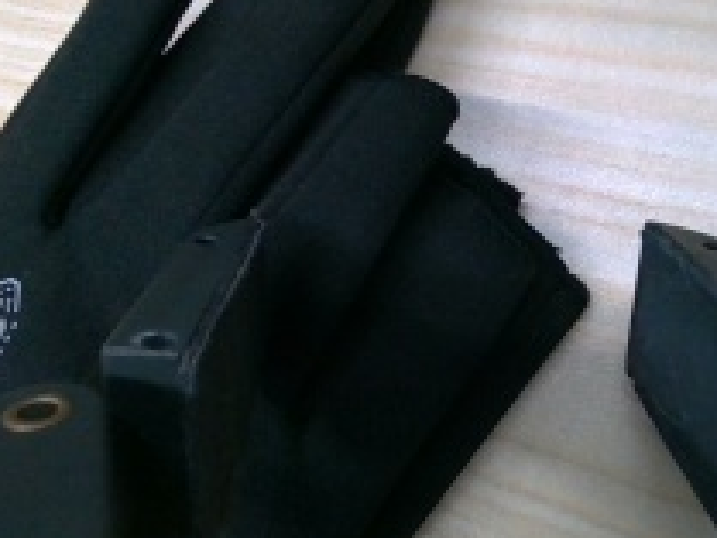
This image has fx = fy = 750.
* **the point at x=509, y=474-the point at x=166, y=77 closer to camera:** The point at x=509, y=474
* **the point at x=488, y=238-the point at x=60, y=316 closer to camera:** The point at x=488, y=238
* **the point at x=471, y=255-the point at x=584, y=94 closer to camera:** The point at x=471, y=255
